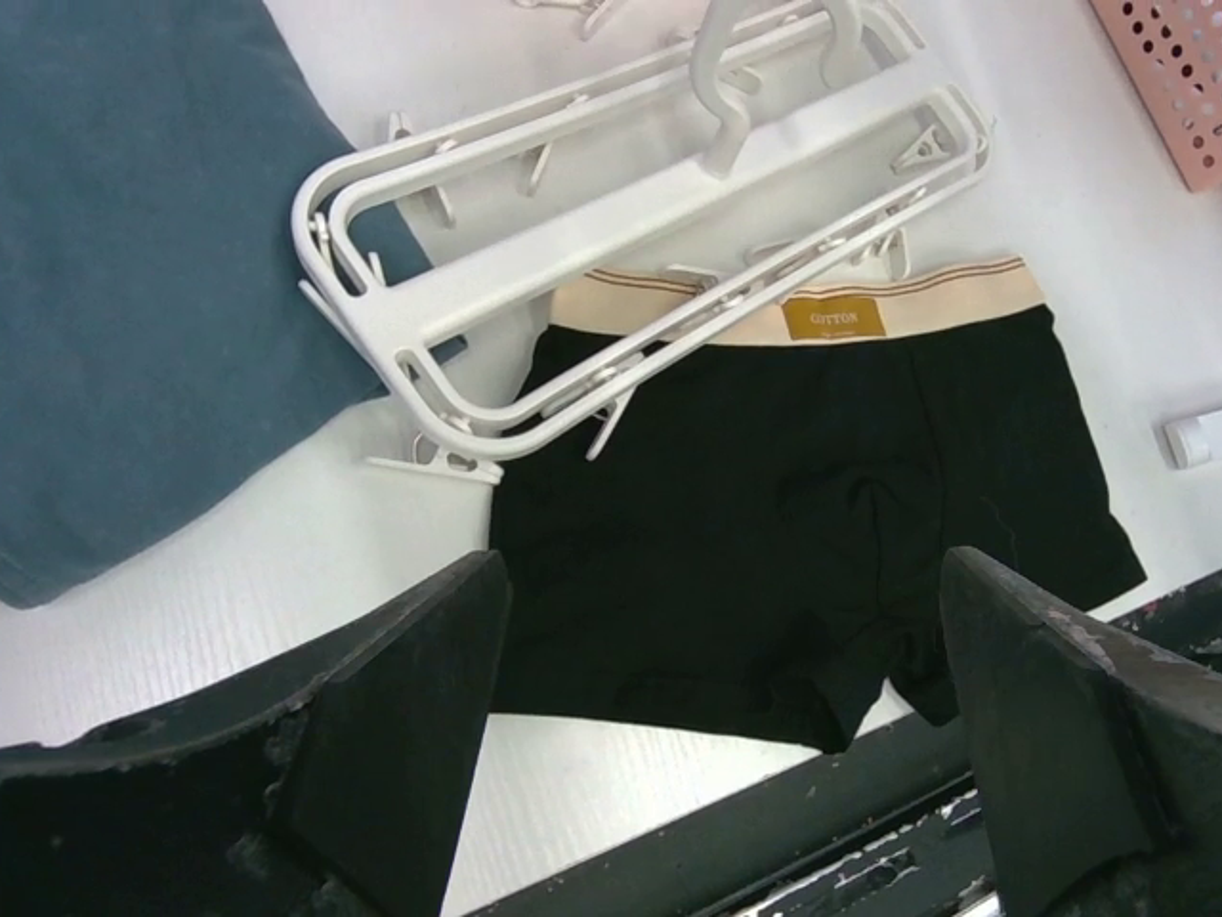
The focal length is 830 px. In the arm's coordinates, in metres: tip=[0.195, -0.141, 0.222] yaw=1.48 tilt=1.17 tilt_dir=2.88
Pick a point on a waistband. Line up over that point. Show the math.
Waistband: pixel (944, 291)
Going straight down, the gripper lands at: (539, 627)
Offset right in the image ~ 0.215 m
Offset up in the image ~ 0.187 m
Image right, in the arm's axes = (cos(yaw), sin(yaw)) = (cos(1.48), sin(1.48)) = (0.091, 0.996)
Image up, in the arm's axes = (-sin(yaw), cos(yaw)) = (-0.996, 0.091)
Move = offset right * image right + offset up * image up = 0.215 * (0.091, 0.996) + 0.187 * (-0.996, 0.091) = (-0.167, 0.231) m
Target = tip + move = (0.195, -0.141) + (-0.167, 0.231) = (0.028, 0.090) m
Length of the move = sqrt((-0.167)**2 + 0.231**2) = 0.285 m
Lined up already (within 0.02 m)? 0.285 >= 0.02, so no
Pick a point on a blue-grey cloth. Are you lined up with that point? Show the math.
Blue-grey cloth: pixel (84, 287)
Going straight down, the gripper lands at: (539, 627)
Offset right in the image ~ -0.166 m
Offset up in the image ~ 0.110 m
Image right, in the arm's axes = (cos(yaw), sin(yaw)) = (cos(1.48), sin(1.48)) = (0.091, 0.996)
Image up, in the arm's axes = (-sin(yaw), cos(yaw)) = (-0.996, 0.091)
Move = offset right * image right + offset up * image up = -0.166 * (0.091, 0.996) + 0.110 * (-0.996, 0.091) = (-0.125, -0.155) m
Target = tip + move = (0.195, -0.141) + (-0.125, -0.155) = (0.070, -0.296) m
Length of the move = sqrt((-0.125)**2 + (-0.155)**2) = 0.199 m
Lined up (within 0.02 m)? 0.199 >= 0.02, so no
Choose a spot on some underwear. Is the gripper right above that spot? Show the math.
Underwear: pixel (808, 497)
Going straight down, the gripper lands at: (539, 627)
Offset right in the image ~ 0.124 m
Offset up in the image ~ 0.062 m
Image right, in the arm's axes = (cos(yaw), sin(yaw)) = (cos(1.48), sin(1.48)) = (0.091, 0.996)
Image up, in the arm's axes = (-sin(yaw), cos(yaw)) = (-0.996, 0.091)
Move = offset right * image right + offset up * image up = 0.124 * (0.091, 0.996) + 0.062 * (-0.996, 0.091) = (-0.050, 0.129) m
Target = tip + move = (0.195, -0.141) + (-0.050, 0.129) = (0.145, -0.012) m
Length of the move = sqrt((-0.050)**2 + 0.129**2) = 0.138 m
Lined up (within 0.02 m)? 0.138 >= 0.02, so no
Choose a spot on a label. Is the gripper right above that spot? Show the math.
Label: pixel (837, 318)
Going straight down, the gripper lands at: (539, 627)
Offset right in the image ~ 0.146 m
Offset up in the image ~ 0.160 m
Image right, in the arm's axes = (cos(yaw), sin(yaw)) = (cos(1.48), sin(1.48)) = (0.091, 0.996)
Image up, in the arm's axes = (-sin(yaw), cos(yaw)) = (-0.996, 0.091)
Move = offset right * image right + offset up * image up = 0.146 * (0.091, 0.996) + 0.160 * (-0.996, 0.091) = (-0.146, 0.160) m
Target = tip + move = (0.195, -0.141) + (-0.146, 0.160) = (0.049, 0.019) m
Length of the move = sqrt((-0.146)**2 + 0.160**2) = 0.217 m
Lined up (within 0.02 m)? 0.217 >= 0.02, so no
